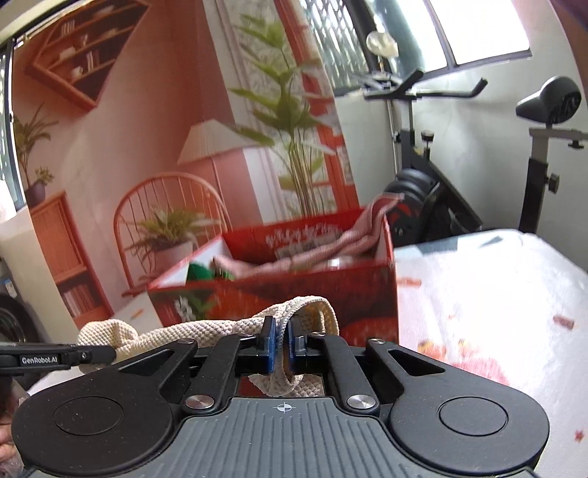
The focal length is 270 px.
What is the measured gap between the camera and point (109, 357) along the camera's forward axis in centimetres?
18.5

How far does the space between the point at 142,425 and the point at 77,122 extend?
3.520ft

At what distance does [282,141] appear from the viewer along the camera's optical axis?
910mm

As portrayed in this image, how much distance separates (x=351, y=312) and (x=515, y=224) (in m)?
1.047

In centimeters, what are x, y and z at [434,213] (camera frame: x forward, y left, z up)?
(95.2, -60.4, 17.1)

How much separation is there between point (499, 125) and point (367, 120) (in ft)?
2.393

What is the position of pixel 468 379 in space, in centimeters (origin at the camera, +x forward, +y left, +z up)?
(5.7, -5.2, -3.4)

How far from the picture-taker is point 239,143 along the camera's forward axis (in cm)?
87.5

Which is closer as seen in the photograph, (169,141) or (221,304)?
(221,304)

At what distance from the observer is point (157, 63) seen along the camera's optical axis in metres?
0.713

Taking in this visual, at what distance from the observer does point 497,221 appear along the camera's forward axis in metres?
0.900

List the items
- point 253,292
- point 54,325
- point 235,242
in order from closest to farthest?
1. point 253,292
2. point 235,242
3. point 54,325

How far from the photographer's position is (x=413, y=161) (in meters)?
0.981

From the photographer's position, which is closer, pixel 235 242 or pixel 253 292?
pixel 253 292

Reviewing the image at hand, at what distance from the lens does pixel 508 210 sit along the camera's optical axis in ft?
2.684

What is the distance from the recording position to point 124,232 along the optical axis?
84.6cm

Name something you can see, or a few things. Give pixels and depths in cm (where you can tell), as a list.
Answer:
- exercise bike (440, 199): 90.1 cm
- printed room backdrop (165, 147): 81.2 cm
- red box (279, 293): 27.0 cm
- cream cloth (205, 327)

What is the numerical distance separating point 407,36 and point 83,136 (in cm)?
169.5
